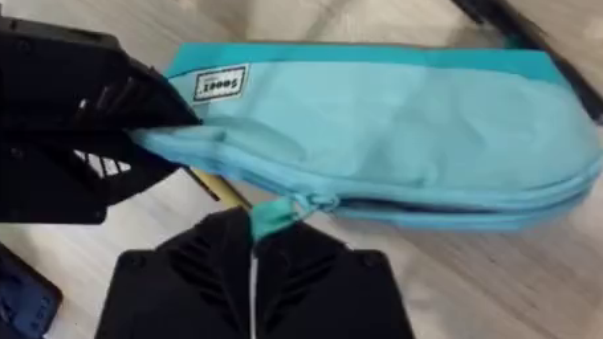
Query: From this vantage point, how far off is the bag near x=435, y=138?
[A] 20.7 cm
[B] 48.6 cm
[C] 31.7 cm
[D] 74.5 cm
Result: A
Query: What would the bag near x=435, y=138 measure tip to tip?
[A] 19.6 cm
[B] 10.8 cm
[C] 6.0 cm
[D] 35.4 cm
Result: A
